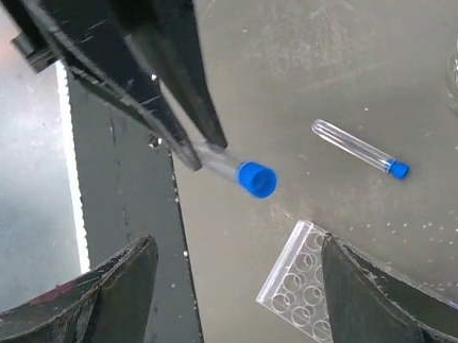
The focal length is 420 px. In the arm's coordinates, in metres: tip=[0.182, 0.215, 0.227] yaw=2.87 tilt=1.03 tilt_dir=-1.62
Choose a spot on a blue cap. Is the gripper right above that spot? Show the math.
Blue cap: at (257, 178)
Where the gripper would land: (328, 243)
Offset right in the image ~ 0.003 m
Offset up in the image ~ 0.027 m
Image right, in the arm's axes = (cos(yaw), sin(yaw)) = (cos(2.87), sin(2.87)) = (-0.963, 0.268)
Image up, in the arm's axes = (-sin(yaw), cos(yaw)) = (-0.268, -0.963)
Move = offset right * image right + offset up * image up = 0.003 * (-0.963, 0.268) + 0.027 * (-0.268, -0.963) = (-0.010, -0.025) m
Target = tip + move = (0.182, 0.215) + (-0.010, -0.025) = (0.172, 0.190) m
Distance to move = sqrt((-0.010)**2 + (-0.025)**2) = 0.027 m
Lined up (within 0.02 m)? 0.027 >= 0.02, so no
